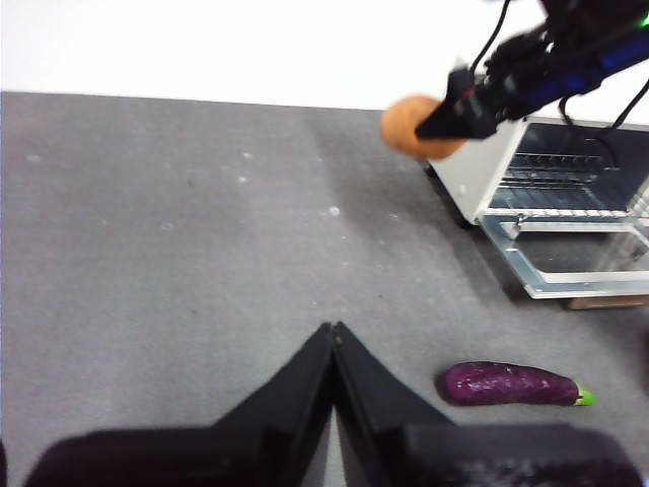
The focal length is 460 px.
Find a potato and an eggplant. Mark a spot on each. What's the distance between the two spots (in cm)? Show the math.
Potato: at (416, 124), depth ≈ 48.3 cm
Eggplant: at (507, 384), depth ≈ 45.4 cm
Difference across the image ≈ 27.6 cm
Depth difference = 48.3 - 45.4 = 2.9 cm
Total distance = sqrt(difference across the image^2 + depth difference^2) = sqrt(27.6^2 + 2.9^2) = 27.8 cm
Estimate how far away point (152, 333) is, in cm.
46.3
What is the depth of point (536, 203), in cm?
73.8
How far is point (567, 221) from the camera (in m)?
0.682
